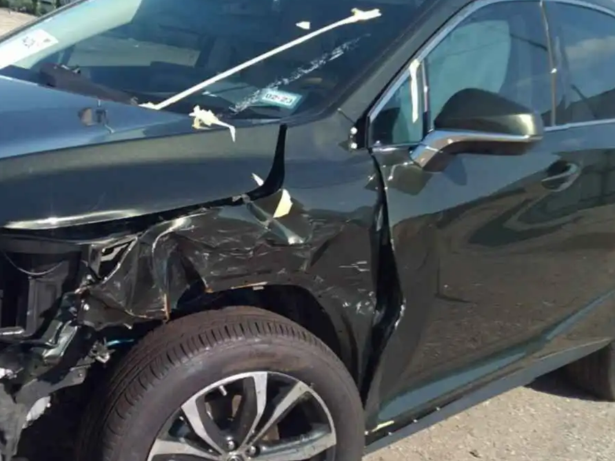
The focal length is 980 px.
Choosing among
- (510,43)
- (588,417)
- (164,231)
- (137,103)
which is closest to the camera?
(164,231)

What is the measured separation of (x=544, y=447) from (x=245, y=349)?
2.12m

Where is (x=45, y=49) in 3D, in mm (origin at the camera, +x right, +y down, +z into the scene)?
(-986, -680, 3681)

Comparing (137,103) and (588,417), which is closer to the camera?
(137,103)

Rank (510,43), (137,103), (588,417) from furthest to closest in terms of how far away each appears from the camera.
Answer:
(588,417) → (510,43) → (137,103)

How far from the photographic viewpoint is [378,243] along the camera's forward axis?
2.97 metres

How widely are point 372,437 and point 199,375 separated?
907 millimetres

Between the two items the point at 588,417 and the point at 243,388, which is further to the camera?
the point at 588,417

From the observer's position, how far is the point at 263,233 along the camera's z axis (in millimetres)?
2660

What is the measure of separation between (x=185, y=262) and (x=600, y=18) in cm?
251

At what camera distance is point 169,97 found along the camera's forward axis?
10.3 feet

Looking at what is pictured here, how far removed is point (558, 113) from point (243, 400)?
181 centimetres

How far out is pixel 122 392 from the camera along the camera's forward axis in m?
2.50

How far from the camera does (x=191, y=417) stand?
2.63m

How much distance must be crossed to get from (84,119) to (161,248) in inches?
21.1

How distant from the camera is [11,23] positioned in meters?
22.6

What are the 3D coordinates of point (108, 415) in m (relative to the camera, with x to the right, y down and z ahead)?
(-0.52, 0.48, 2.50)

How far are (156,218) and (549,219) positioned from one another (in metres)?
1.72

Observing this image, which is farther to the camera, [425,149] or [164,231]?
[425,149]

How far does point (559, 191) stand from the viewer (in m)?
3.72

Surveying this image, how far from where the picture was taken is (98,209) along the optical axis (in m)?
2.37

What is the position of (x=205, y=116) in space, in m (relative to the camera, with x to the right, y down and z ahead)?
(-0.30, -0.33, 2.89)

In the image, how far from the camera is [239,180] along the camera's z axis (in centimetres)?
266
